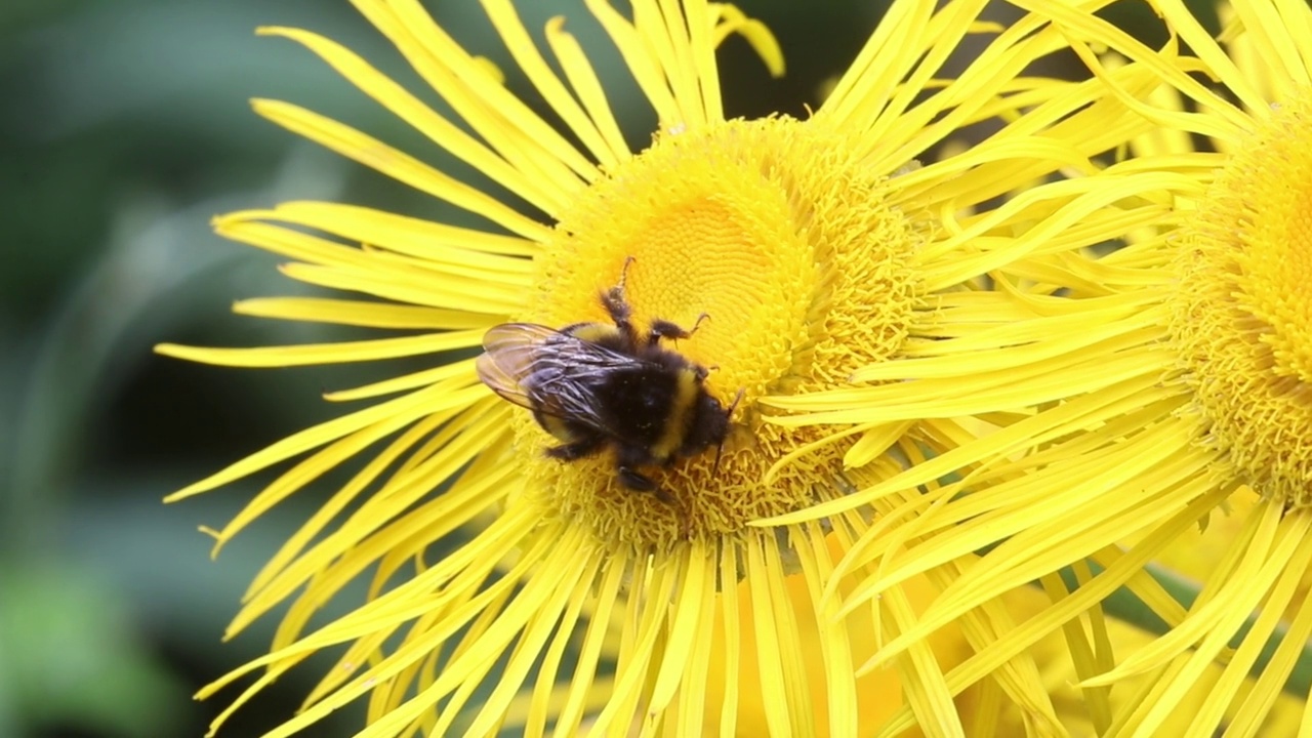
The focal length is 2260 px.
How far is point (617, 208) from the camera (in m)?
0.17
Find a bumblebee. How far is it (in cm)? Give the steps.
Location: (609, 388)
Opposite edges: (483, 341), (727, 434)
Apparent size = √((727 - 483)² + (434 - 341)²) = 261 px
Actual size ≈ 1.8 cm
Distance from the camera = focal length × actual size / apparent size = 2260 × 1.8 / 261 = 15.6 cm
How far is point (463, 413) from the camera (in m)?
0.17
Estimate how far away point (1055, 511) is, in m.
0.14
